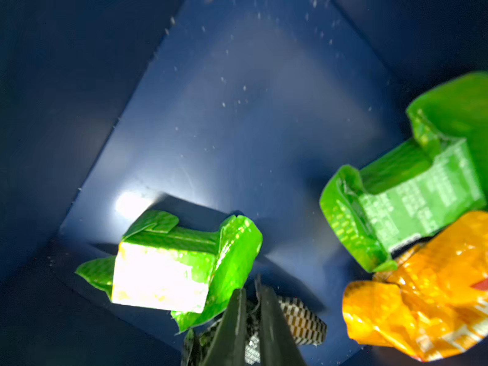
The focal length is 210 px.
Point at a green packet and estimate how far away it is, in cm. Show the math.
Position in the image: (176, 269)
Endpoints: (123, 235), (242, 287)
Size in pixels = √((242 − 123)² + (287 − 235)²) = 130 px
True size ≈ 6.1 cm
Depth = focal length × true size ÷ size in pixels = 210 × 6.1 ÷ 130 = 9.9 cm
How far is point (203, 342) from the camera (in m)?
0.11
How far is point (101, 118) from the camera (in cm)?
7.8
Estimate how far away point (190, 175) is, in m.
0.10
